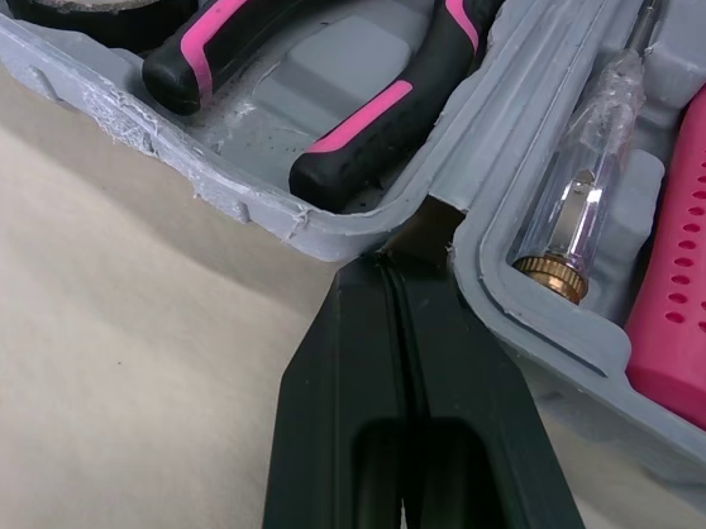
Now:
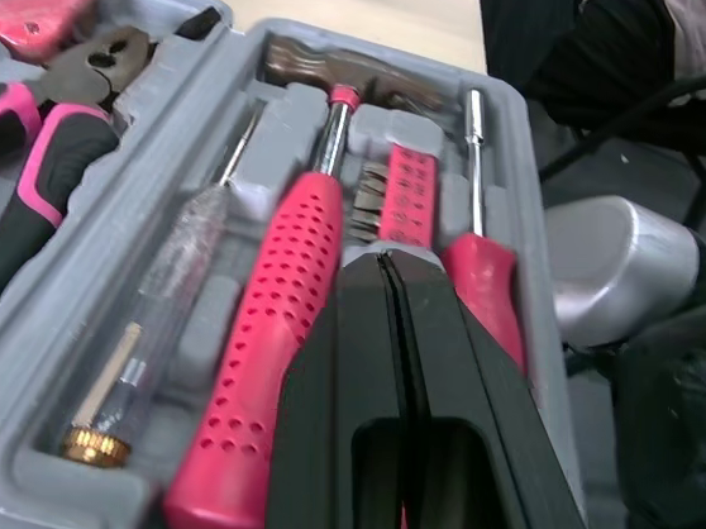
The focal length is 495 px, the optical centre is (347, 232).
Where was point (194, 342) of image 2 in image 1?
[625, 210]
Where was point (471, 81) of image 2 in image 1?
out of view
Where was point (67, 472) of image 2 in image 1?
[549, 296]
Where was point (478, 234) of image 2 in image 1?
out of view
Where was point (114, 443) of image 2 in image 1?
[581, 284]
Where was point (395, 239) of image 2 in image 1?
out of view
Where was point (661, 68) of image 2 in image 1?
out of view
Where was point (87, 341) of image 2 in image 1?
[542, 174]
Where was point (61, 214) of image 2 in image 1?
[491, 41]
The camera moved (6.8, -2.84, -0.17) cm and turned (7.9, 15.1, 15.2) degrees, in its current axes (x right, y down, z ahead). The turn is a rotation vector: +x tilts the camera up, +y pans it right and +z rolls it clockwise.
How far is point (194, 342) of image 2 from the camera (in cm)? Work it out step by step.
Match in image 1: (625, 210)
Lens distortion: small
Corrected for the turn = (625, 210) rotated by (-7.9, -15.1, -15.2) degrees = (468, 228)
Shift in x = 468 - 194 = 274 px
Pixels from centre = 468 - 347 = 121 px
Depth = (focal length · move right - pixels from centre · move ahead) / shift = (495 · 6.8 - 121 · (-0.17)) / 274 = (3366 - (-20.57)) / 274 = 3386.57 / 274 = 12.4 cm
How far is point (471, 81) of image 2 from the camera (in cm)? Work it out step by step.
Match in image 1: out of view, so can't triangulate
Depth by eye ≈ 21.7 cm
